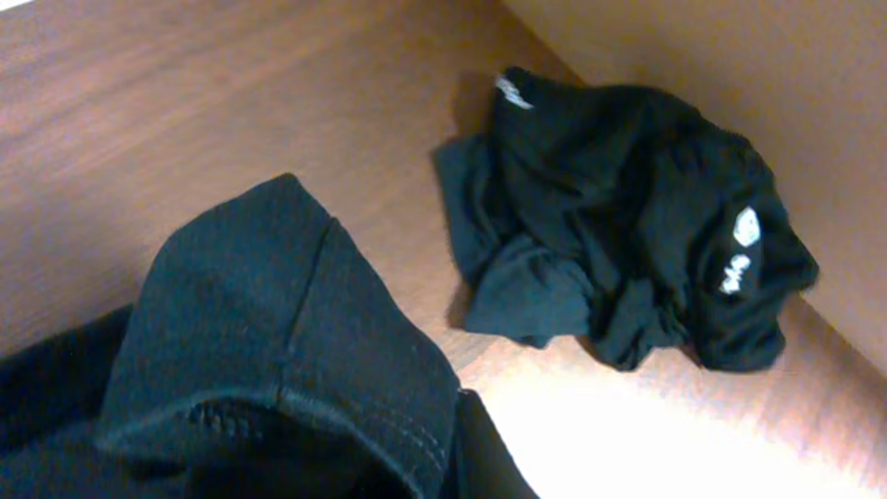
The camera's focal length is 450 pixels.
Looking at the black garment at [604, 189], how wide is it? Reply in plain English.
I'd estimate 27.5 cm.
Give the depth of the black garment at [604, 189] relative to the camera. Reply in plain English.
Close to 31.4 cm.
